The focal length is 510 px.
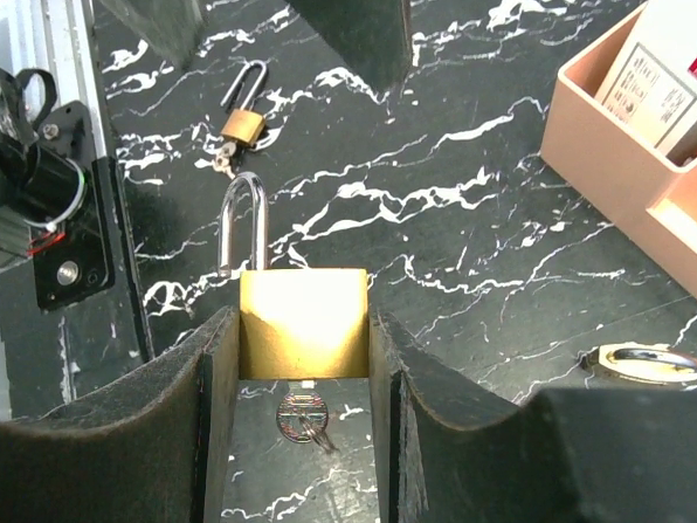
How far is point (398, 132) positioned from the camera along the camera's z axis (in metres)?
0.39

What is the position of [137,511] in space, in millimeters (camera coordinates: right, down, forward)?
(-26, 31, 61)

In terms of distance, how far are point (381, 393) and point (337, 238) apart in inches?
10.77

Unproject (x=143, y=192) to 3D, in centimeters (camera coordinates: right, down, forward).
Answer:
(-17.7, -5.9, 42.9)

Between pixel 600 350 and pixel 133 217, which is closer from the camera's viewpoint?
pixel 600 350

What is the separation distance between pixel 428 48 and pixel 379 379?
0.37 metres

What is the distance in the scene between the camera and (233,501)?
33.3 centimetres

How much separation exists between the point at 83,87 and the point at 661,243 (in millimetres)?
506

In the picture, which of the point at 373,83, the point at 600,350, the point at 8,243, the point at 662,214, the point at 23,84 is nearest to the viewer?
the point at 373,83

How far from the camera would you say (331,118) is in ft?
1.34

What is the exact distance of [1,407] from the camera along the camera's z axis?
1.296ft

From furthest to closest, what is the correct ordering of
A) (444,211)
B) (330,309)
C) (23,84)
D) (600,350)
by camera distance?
(23,84) > (444,211) > (600,350) > (330,309)

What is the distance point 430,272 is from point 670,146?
0.15m

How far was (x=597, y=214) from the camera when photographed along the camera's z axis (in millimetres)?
339

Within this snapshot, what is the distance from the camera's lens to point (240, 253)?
391mm

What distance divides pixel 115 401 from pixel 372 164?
32.8 cm

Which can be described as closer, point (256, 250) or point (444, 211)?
point (256, 250)

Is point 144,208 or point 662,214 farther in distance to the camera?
point 144,208

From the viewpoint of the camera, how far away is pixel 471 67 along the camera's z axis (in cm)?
39.4

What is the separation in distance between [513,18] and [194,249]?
31.0 centimetres

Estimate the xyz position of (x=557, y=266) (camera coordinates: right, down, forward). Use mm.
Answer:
(136, 3, 334)

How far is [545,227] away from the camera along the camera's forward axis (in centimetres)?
34.4

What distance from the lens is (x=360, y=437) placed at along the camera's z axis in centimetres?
32.8
